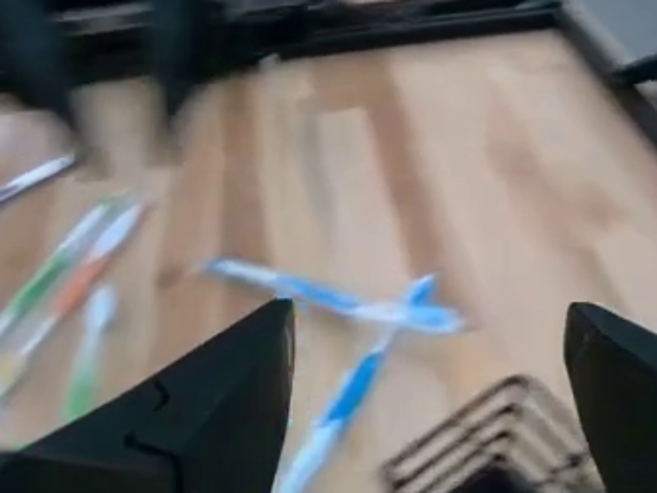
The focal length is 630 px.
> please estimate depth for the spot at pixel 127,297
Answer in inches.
17.5in.
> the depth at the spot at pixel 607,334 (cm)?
8.7cm.
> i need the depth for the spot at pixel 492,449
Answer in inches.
13.5in.
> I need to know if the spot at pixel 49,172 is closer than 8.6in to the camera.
No.
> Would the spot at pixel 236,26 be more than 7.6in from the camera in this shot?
Yes.
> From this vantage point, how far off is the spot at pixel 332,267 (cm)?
44.6cm.
